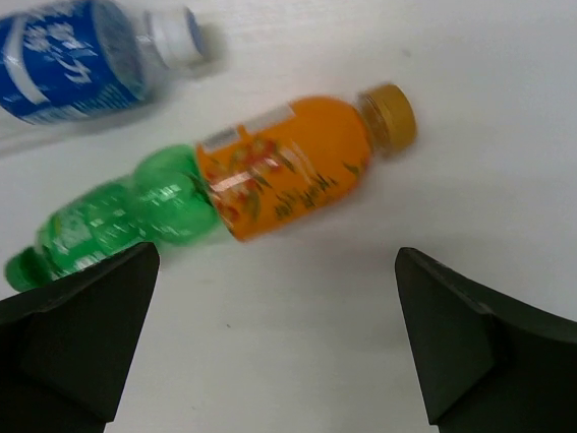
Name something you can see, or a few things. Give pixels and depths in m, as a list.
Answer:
- orange bottle (292, 171): 0.200 m
- green bottle (119, 218): 0.235 m

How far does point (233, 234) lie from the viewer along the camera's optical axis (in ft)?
0.694

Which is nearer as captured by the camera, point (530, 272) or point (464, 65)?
point (464, 65)

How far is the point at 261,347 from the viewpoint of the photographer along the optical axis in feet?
1.021

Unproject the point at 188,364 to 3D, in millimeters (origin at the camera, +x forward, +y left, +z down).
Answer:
(326, 81, 121)

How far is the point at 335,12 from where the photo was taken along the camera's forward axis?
0.237 m

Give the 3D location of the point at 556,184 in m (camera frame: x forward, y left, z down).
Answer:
(0.246, -0.168, -0.020)

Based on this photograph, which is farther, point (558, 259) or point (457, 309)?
point (558, 259)

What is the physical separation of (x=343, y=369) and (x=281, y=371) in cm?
4.9

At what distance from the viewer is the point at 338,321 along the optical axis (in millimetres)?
295

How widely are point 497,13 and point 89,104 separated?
24.2 centimetres

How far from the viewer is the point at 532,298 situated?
0.882ft

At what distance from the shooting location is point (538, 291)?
267 millimetres

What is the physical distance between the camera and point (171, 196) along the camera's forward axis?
0.746 ft

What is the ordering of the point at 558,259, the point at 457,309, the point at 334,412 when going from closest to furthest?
the point at 457,309, the point at 558,259, the point at 334,412

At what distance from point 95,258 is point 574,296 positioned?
312mm

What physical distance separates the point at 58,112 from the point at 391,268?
0.764 feet

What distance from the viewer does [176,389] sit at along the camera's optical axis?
33.5cm
